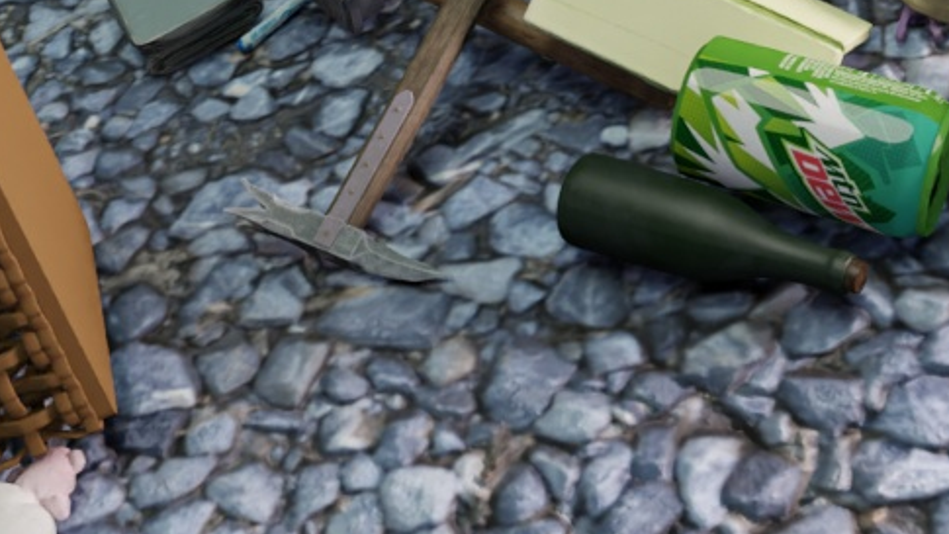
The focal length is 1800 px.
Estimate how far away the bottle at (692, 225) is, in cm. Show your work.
Opposite edges: (559, 189), (866, 281)
Real size: about 17.5 cm
Apparent size = sqrt((866 - 559)^2 + (281 - 189)^2) = 320 px
Depth = focal length * real size / apparent size = 1800 * 17.5 / 320 = 98.4 cm
